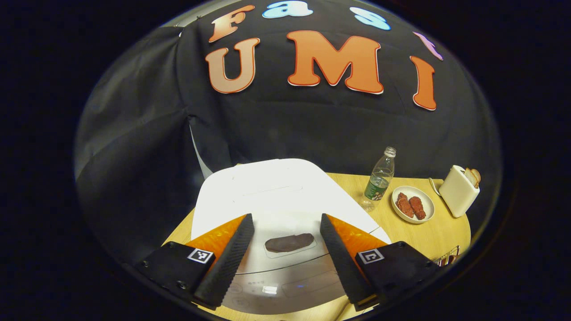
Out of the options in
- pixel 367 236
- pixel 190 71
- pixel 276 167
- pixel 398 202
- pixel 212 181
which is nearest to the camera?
pixel 367 236

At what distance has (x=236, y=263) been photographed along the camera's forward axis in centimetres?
8.2

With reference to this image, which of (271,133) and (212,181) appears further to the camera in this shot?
(271,133)

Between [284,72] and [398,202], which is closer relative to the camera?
[398,202]

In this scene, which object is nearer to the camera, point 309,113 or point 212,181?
point 212,181

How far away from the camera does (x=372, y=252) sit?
6.1cm

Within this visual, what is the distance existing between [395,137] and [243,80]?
688 millimetres

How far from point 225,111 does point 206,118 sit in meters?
0.18

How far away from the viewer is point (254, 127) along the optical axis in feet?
2.05

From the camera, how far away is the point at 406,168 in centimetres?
48.5

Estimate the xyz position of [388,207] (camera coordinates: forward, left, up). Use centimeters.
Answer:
(35.9, -34.3, -17.0)

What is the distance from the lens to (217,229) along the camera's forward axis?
4.21 inches

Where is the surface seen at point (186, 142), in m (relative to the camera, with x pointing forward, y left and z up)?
(0.699, 0.590, 0.129)

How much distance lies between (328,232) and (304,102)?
498 millimetres

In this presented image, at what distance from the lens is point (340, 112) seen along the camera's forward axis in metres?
0.47

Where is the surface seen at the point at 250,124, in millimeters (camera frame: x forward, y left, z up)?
(621, 160, 197)

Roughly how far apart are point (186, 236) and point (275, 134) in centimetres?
55.2

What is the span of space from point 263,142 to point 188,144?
49.5cm

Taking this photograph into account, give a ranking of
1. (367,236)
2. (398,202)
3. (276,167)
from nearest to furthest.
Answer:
(367,236), (276,167), (398,202)

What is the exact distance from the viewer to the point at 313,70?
1.321ft

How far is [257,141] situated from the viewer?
2.175 ft

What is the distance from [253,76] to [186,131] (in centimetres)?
53.7

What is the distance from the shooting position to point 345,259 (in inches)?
2.71
